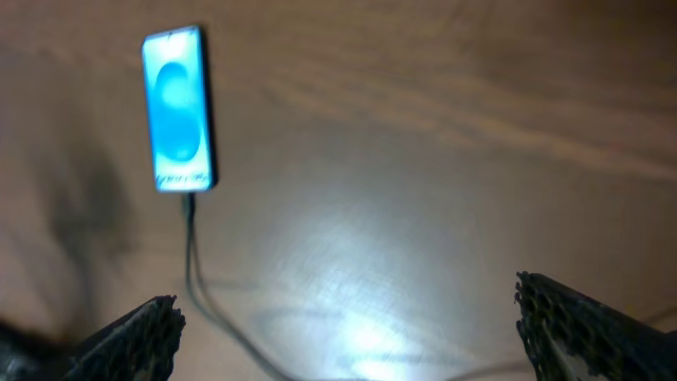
The axial distance from the jaws to the phone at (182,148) is 259 millimeters.
Aligning the TCP with the phone requires a shift to the left.
